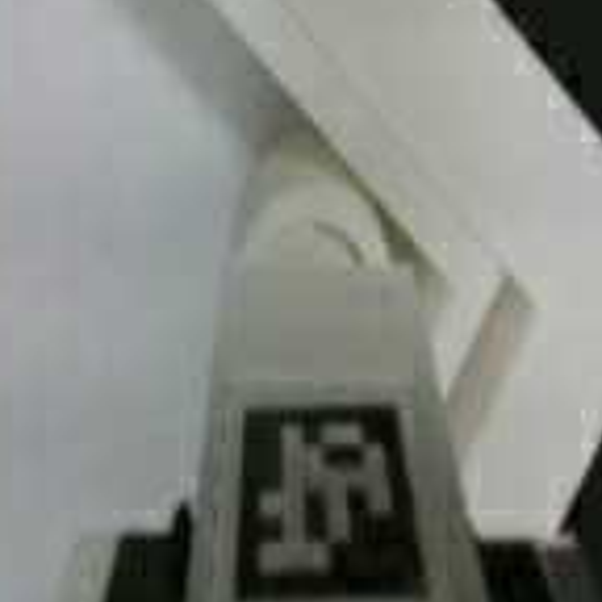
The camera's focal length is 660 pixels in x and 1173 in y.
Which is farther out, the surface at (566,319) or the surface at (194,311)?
The surface at (194,311)

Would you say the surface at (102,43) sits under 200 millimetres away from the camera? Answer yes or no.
Yes

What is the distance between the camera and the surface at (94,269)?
~151 millimetres

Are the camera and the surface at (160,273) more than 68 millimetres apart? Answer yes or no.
Yes

